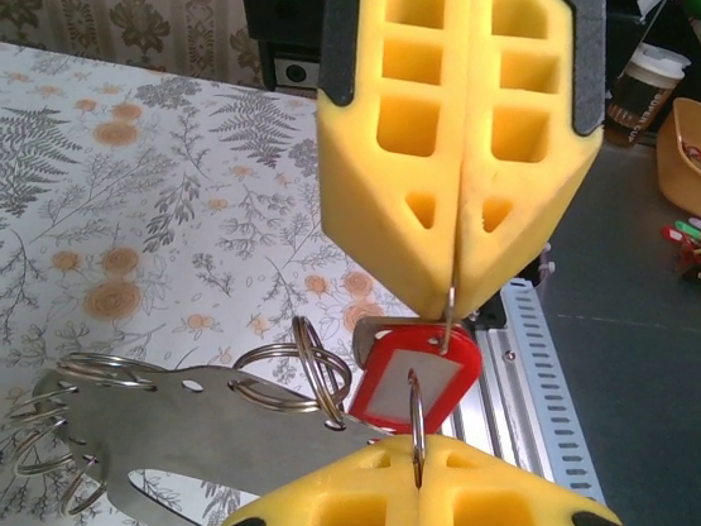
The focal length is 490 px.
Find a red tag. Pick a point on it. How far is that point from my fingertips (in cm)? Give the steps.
Where the fingertips would meet: at (417, 460), depth ≈ 9.4 cm
Red tag: at (408, 348), depth ≈ 9.6 cm
Forward = object depth - fingertip depth = 9.6 - 9.4 = 0.2 cm
Right of the fingertips ≈ -0.2 cm
Down from the fingertips ≈ -2.1 cm
Distance = sqrt(forward^2 + right^2 + down^2) = sqrt(0.2^2 + (-0.2)^2 + (-2.1)^2) = 2.1 cm
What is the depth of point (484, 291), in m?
0.088
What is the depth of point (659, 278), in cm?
58.4
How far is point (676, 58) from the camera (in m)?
0.699
